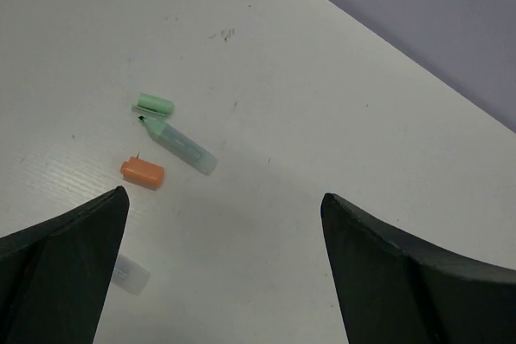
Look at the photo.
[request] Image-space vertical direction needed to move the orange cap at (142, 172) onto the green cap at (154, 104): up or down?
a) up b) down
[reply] a)
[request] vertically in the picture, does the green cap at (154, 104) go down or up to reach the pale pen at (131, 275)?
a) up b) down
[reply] b)
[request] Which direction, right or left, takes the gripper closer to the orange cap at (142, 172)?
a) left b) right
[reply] a)
